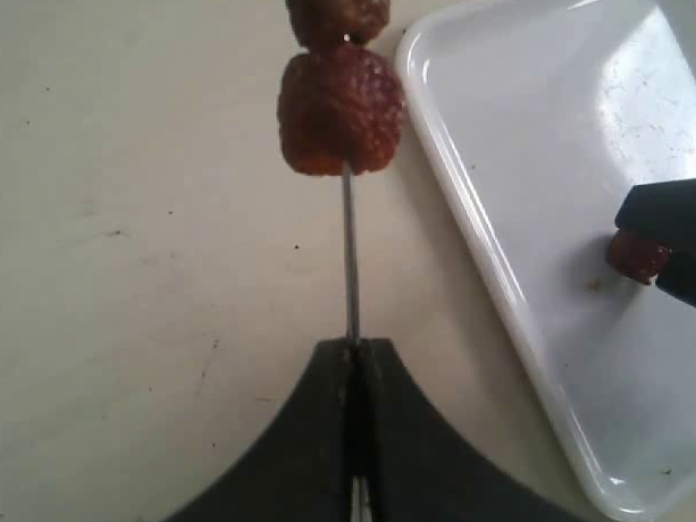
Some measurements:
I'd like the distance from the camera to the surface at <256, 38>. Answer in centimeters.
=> 24.9 centimeters.
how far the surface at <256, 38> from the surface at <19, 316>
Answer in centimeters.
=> 15.1 centimeters.
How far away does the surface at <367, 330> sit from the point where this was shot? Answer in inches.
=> 9.9 inches.
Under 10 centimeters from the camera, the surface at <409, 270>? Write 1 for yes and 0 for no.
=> 0
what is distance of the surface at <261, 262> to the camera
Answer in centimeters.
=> 24.1 centimeters.
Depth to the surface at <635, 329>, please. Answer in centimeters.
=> 28.8 centimeters.
